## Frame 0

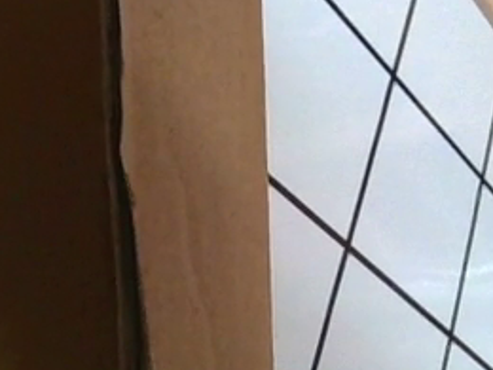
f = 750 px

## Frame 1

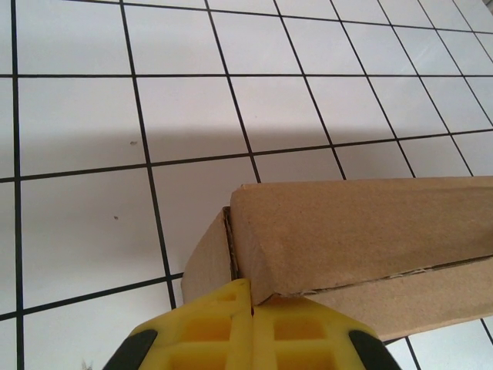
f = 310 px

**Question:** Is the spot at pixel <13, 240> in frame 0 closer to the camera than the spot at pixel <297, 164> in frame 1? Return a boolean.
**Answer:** true

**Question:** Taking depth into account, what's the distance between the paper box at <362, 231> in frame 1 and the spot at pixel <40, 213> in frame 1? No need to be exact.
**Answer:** approx. 0.23 meters

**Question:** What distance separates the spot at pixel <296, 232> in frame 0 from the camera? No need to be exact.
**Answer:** approx. 0.32 meters

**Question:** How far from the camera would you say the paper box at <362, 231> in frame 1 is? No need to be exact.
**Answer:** approx. 0.11 meters

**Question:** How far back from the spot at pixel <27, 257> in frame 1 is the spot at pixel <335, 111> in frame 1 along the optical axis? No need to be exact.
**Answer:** approx. 0.15 meters

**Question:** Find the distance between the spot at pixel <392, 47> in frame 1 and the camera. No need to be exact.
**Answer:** approx. 0.45 meters

